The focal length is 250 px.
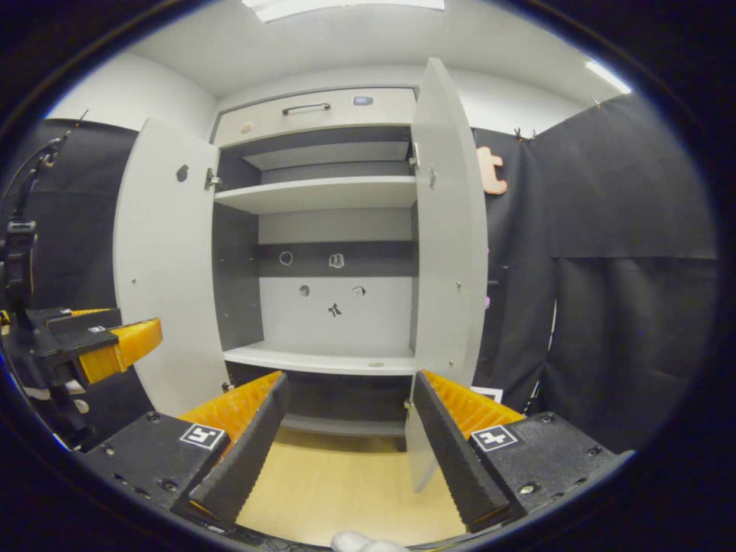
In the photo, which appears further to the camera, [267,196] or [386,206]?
[386,206]

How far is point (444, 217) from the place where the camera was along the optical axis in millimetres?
284

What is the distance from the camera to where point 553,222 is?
2.988 ft

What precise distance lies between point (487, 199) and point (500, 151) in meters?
0.343

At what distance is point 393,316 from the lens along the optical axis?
82.8 centimetres

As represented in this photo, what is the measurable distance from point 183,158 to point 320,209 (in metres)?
0.505

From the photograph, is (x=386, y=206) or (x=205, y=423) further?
(x=386, y=206)

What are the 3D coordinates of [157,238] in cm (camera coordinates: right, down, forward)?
(-36.5, -7.8, 31.0)

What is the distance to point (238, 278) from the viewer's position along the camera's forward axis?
66.6 cm

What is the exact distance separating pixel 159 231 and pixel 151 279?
0.099m

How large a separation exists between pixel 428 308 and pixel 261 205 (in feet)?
1.778

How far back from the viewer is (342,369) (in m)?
0.538

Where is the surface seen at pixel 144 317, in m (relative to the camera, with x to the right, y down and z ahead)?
(-0.365, 0.076, 0.274)

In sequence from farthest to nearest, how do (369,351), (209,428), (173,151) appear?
(369,351) > (173,151) > (209,428)

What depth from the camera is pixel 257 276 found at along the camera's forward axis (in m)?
0.812

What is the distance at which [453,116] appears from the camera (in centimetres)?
18.6

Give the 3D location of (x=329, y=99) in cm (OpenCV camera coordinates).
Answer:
(-8.3, -49.4, 45.1)

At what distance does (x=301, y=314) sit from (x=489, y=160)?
1147 millimetres

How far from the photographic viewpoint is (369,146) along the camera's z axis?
1.917 feet

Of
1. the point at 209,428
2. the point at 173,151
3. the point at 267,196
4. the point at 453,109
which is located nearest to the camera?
the point at 209,428

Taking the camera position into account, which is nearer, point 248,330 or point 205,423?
point 205,423

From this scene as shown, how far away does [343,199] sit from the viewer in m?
0.627

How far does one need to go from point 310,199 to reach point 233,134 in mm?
300
